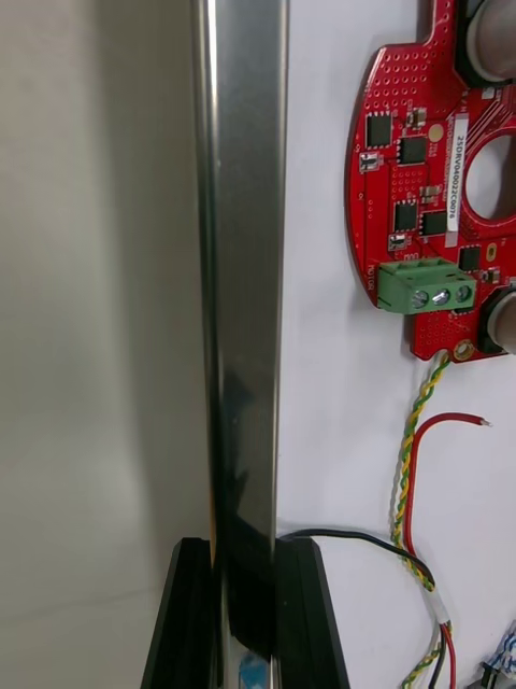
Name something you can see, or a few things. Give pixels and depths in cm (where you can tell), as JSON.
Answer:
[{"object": "circuit board", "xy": [425, 182], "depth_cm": 10.8}, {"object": "black cable", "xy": [354, 535]}]

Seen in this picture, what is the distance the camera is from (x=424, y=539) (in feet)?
0.54

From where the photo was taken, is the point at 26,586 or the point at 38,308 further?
the point at 26,586

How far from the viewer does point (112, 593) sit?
0.12 meters

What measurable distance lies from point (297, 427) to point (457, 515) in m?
0.09

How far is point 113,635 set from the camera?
0.429 feet

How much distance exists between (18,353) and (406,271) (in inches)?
3.78

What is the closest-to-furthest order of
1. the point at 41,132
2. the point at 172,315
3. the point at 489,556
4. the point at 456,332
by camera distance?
the point at 41,132, the point at 172,315, the point at 456,332, the point at 489,556

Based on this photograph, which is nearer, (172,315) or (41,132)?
(41,132)

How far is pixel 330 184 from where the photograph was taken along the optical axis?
0.328ft

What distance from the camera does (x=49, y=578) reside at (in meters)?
0.12

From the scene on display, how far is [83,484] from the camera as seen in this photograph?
0.355 ft

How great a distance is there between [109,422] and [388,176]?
92 mm

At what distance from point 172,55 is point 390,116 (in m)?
0.05

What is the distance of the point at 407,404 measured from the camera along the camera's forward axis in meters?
0.14

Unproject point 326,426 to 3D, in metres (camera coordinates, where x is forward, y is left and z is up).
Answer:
(0.128, -0.023, -0.025)

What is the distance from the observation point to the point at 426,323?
12.3cm

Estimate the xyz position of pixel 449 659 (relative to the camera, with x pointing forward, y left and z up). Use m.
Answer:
(0.211, -0.101, -0.158)
